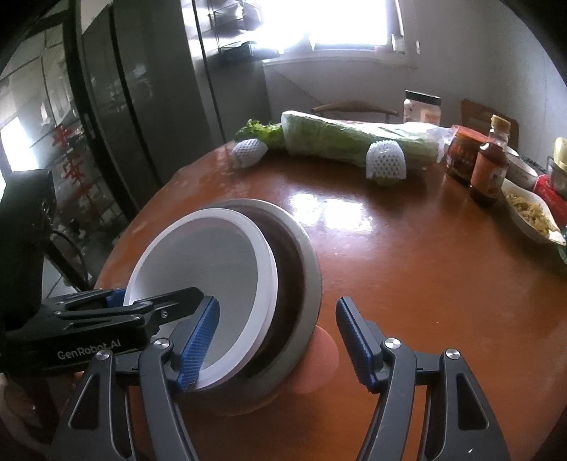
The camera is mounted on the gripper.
Along the camera's viewing axis, the spot at pixel (180, 102) is seven hundred two millimetres out.
Seen from the camera, the spot at pixel (154, 167) lies at a depth of one thousand thirty-two millimetres.
The estimated depth of the spot at pixel (110, 264) from the camera is two hundred fifty-six millimetres.
The spot at pixel (121, 120) is more remote from the camera than the spot at pixel (230, 249) by seven hundred two millimetres.
Looking through the camera, the spot at pixel (136, 368) is about sixty millimetres away.
The spot at pixel (292, 108) sits one thousand one hundred eighty-three millimetres from the camera.
